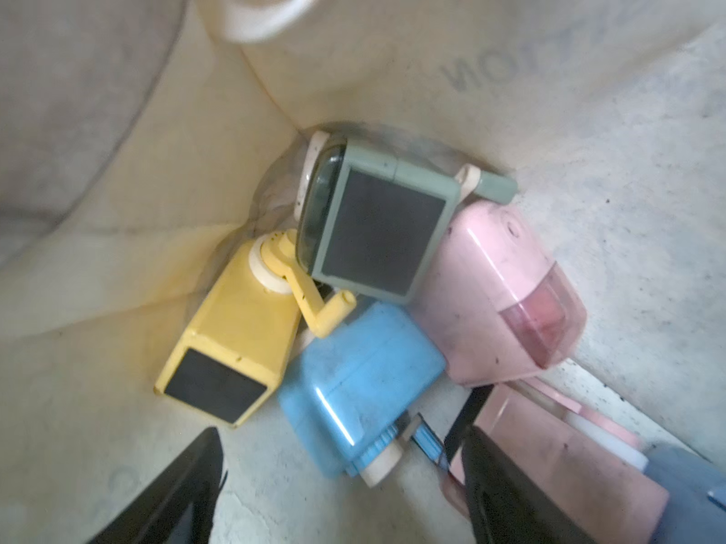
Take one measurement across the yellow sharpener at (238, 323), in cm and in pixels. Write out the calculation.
Actual span ≈ 4.6 cm
Opposite edges: (208, 294), (285, 368)
Span in the image = √((285 − 208)² + (368 − 294)²) = 107 px
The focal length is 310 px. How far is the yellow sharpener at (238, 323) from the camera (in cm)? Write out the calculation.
Distance = focal length × actual span ÷ span in the image = 310 × 4.6 ÷ 107 = 13.3 cm
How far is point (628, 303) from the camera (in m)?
0.156
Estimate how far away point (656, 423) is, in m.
0.156
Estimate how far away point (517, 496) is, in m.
0.067
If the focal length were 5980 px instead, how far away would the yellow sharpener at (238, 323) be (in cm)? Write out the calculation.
Distance = focal length × actual span ÷ span in the image = 5980 × 4.6 ÷ 107 = 257.1 cm
